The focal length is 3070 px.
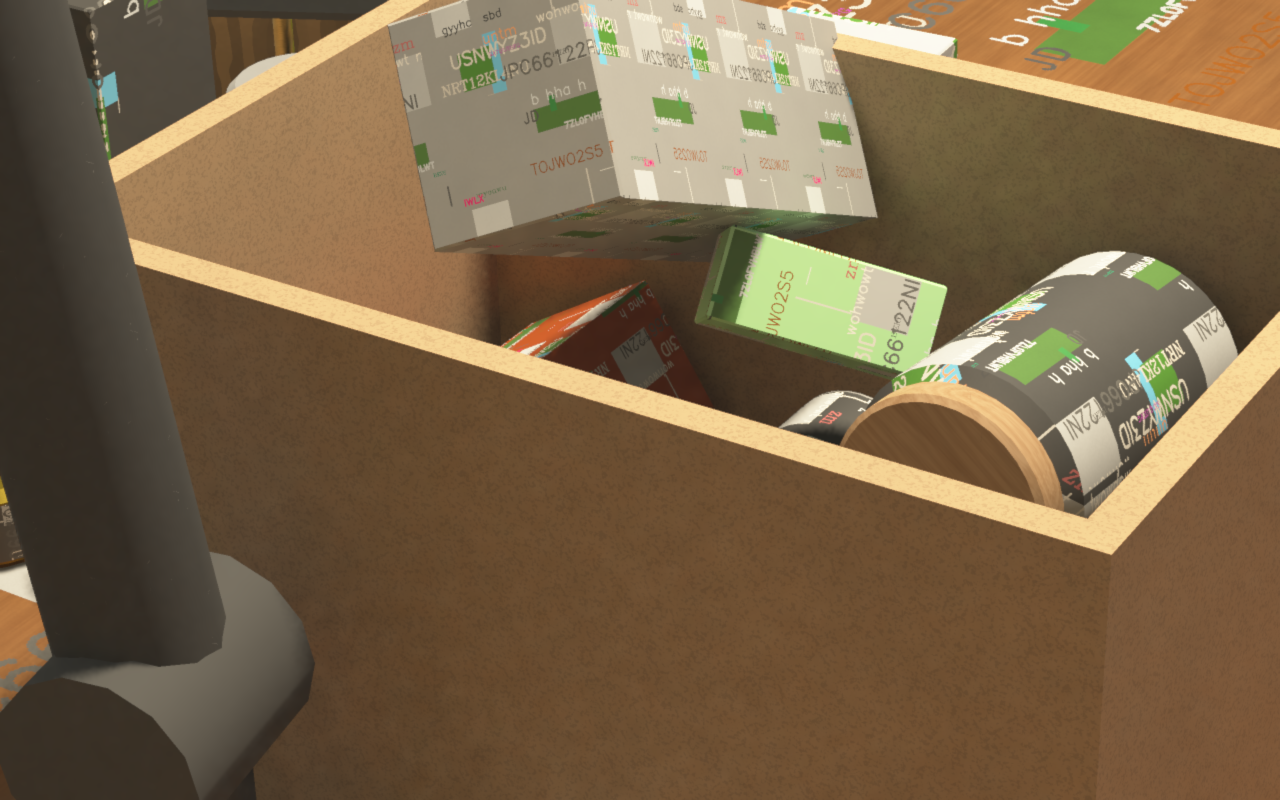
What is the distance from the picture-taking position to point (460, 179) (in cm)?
91.5

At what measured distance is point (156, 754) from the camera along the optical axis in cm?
86.6

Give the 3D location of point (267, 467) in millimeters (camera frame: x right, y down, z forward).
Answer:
(-115, 21, 945)

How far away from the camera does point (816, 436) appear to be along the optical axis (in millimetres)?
1042

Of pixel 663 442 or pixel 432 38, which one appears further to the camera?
pixel 432 38

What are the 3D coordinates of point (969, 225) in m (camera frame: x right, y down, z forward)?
(0.115, -0.061, 1.068)

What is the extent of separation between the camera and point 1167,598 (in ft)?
2.73

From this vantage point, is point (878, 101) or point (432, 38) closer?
point (432, 38)

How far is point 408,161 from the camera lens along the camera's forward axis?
1.13 meters

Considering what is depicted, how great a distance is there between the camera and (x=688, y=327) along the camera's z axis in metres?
1.16

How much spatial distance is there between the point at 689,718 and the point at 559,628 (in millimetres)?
48

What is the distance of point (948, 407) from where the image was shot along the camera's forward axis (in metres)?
0.92

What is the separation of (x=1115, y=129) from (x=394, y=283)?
0.920 feet

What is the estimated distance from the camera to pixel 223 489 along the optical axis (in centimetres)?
96.0

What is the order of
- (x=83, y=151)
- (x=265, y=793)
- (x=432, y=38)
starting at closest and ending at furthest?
(x=83, y=151), (x=432, y=38), (x=265, y=793)

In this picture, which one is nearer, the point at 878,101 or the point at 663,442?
the point at 663,442

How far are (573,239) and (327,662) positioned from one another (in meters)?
0.15

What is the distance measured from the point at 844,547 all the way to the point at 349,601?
0.19 metres

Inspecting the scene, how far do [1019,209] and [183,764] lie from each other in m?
0.36

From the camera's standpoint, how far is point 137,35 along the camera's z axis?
3.911 ft

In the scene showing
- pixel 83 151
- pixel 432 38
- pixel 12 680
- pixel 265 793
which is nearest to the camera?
pixel 83 151

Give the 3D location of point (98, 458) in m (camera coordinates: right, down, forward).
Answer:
(-0.149, 0.016, 0.843)

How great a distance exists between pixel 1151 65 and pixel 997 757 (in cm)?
81.6
